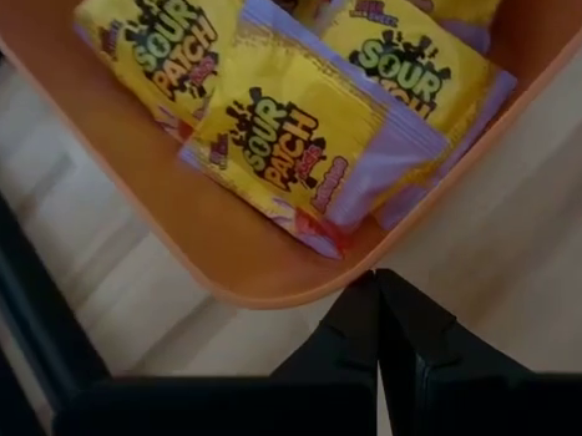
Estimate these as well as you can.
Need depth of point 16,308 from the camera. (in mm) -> 241 mm
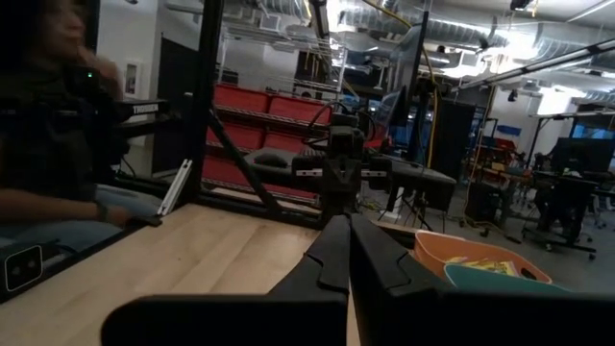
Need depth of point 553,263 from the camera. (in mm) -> 3342 mm
